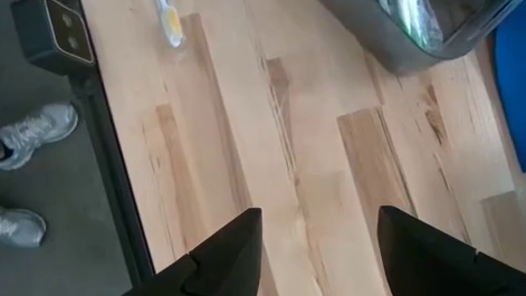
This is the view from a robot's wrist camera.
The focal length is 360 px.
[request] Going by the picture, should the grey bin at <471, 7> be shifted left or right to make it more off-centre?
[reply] right
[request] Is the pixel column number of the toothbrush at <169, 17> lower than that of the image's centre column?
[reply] yes
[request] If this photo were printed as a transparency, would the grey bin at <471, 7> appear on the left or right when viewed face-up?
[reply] right
